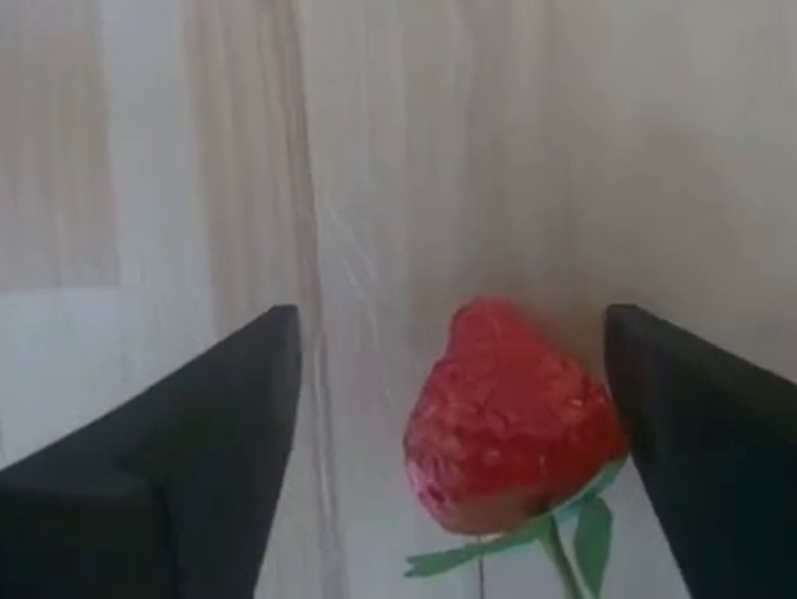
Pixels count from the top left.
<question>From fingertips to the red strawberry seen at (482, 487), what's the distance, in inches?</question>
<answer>Looks like 0.9 in.</answer>
